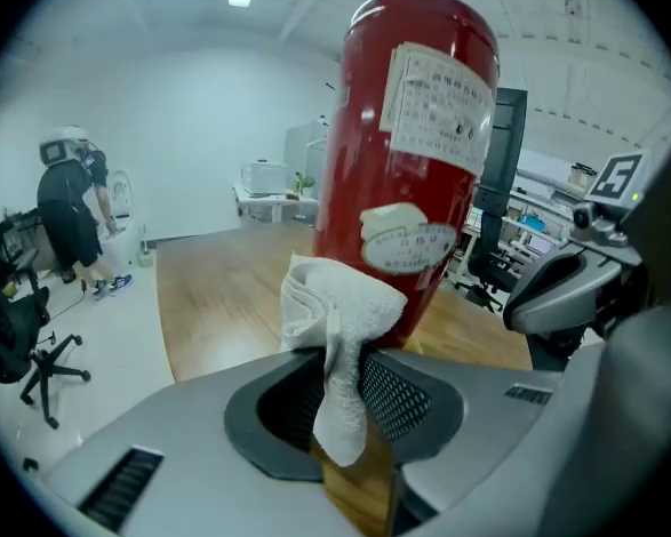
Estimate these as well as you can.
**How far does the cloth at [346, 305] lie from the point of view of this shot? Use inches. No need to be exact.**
approximately 4 inches

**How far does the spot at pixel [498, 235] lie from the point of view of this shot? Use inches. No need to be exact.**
approximately 58 inches

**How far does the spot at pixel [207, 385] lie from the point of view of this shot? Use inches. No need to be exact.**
approximately 2 inches

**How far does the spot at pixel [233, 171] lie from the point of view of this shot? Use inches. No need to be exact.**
approximately 68 inches

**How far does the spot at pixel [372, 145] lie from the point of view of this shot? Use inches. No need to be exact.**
approximately 3 inches

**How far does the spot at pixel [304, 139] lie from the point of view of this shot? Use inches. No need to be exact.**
approximately 60 inches

